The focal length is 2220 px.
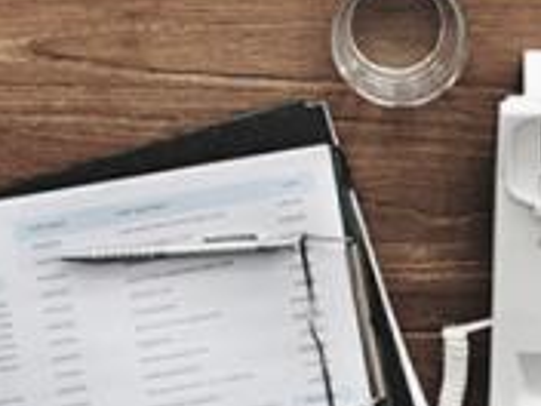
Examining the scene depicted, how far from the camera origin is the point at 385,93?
1.69 metres

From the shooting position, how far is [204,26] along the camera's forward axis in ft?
5.62

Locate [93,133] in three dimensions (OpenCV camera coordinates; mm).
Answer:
(-136, -53, 1721)

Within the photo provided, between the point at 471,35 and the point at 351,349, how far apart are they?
26 cm

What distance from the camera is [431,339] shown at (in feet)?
5.64

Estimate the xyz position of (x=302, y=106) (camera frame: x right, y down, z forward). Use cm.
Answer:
(2, -7, 169)

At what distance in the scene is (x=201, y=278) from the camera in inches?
67.0

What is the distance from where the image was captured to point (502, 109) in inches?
64.3

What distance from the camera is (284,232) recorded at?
66.6 inches

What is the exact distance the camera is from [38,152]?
173 centimetres

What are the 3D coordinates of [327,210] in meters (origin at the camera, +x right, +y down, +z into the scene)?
(0.04, 0.01, 1.69)

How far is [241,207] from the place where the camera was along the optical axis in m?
1.69

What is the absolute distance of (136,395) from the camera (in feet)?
5.64
